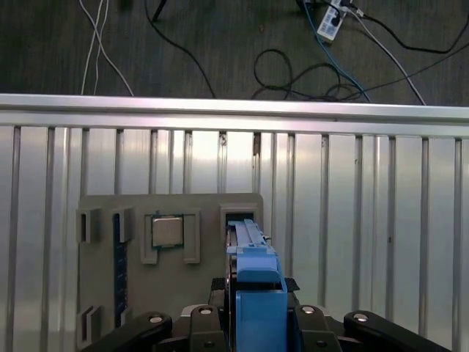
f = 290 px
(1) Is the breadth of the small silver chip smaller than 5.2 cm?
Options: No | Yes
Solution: Yes
